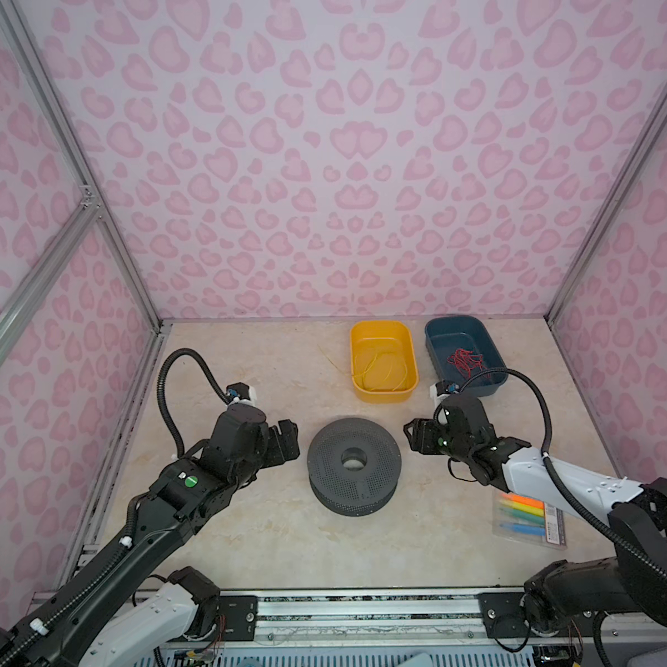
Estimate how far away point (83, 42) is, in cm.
74.8
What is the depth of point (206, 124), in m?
0.860
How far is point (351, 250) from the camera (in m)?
1.095
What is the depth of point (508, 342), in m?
1.202
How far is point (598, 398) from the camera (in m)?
1.079
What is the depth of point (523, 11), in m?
0.728
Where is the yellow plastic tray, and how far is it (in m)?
(384, 362), 1.086 m
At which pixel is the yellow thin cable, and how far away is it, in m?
(374, 387), 1.010 m
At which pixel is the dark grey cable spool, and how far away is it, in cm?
(342, 491), 83.4 cm
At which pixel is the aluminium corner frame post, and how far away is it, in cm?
(10, 17), 69.3 cm
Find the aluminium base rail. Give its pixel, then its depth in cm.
(401, 613), 76.4 cm
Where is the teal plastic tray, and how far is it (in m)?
(461, 350), 1.091 m
